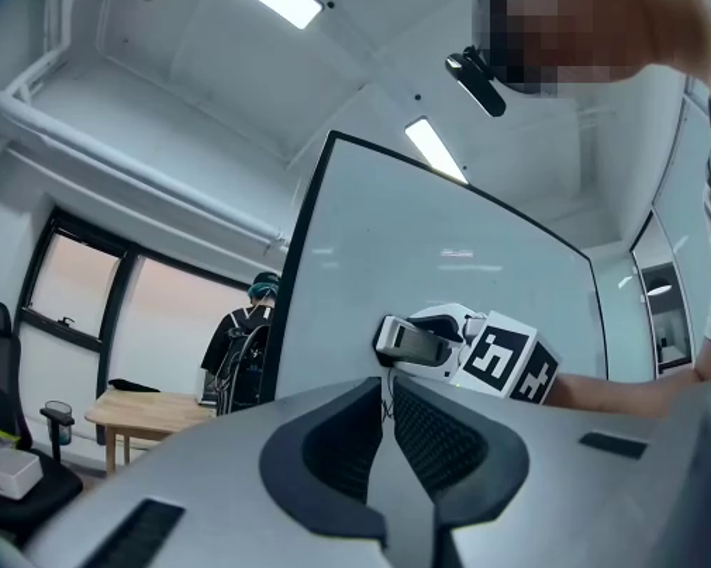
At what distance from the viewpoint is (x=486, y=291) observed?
0.401 meters

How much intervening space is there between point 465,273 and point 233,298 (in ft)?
8.080

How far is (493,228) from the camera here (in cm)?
47.0

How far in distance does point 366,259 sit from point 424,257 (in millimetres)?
116

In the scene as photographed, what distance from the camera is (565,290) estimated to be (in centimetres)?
50.7

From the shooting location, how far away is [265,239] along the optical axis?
1672mm

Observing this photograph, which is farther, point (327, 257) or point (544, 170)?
point (544, 170)

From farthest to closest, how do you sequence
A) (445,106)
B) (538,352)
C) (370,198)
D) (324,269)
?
1. (445,106)
2. (370,198)
3. (324,269)
4. (538,352)

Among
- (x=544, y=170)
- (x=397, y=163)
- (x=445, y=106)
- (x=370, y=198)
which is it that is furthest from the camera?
(x=544, y=170)

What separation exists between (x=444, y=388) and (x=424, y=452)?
0.032 m

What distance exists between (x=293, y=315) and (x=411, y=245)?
240mm

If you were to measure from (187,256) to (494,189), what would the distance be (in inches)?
146.29

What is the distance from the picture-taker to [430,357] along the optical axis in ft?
0.990

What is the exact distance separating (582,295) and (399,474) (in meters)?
0.882

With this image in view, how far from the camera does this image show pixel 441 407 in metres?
0.074

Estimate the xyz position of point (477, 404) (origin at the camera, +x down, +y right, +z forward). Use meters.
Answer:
(0.050, 0.049, 0.072)

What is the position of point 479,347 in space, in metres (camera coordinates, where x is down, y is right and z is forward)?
(0.062, 0.116, 0.177)

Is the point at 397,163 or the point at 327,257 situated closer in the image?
the point at 327,257

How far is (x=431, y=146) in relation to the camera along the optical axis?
144.7 cm

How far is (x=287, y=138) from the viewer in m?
2.013

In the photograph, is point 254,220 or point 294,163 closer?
point 254,220

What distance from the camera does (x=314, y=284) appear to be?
31.4 cm

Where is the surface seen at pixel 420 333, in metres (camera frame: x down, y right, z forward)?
(0.075, 0.095, 0.301)
